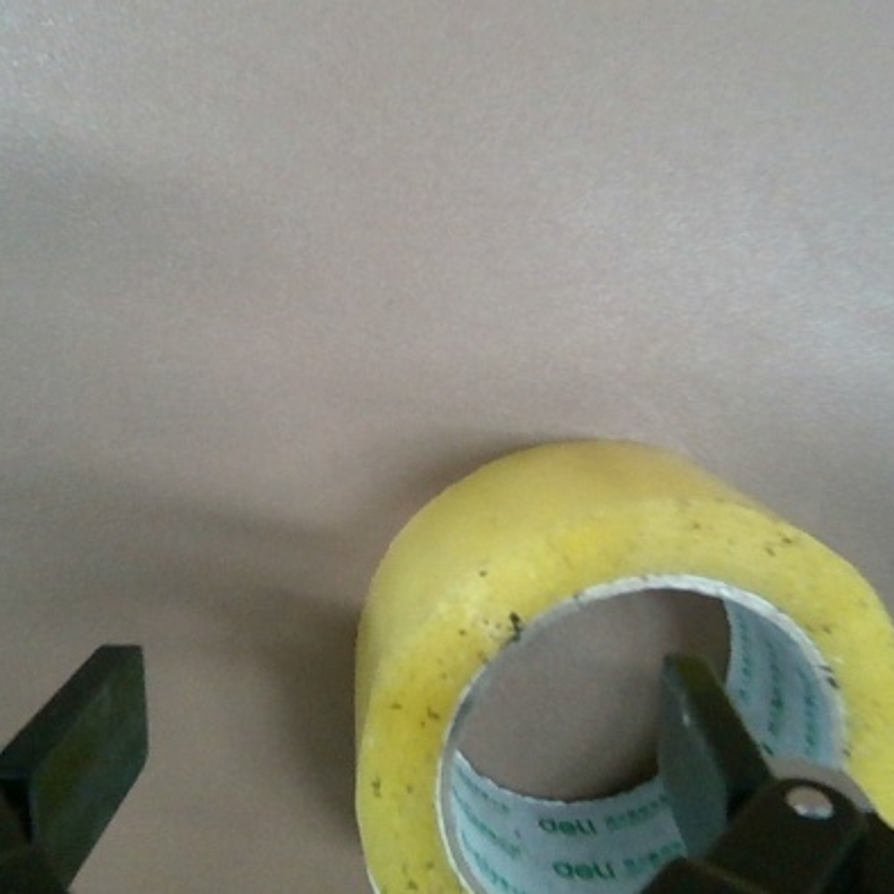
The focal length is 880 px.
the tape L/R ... Right
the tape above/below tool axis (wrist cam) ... 35 millimetres up
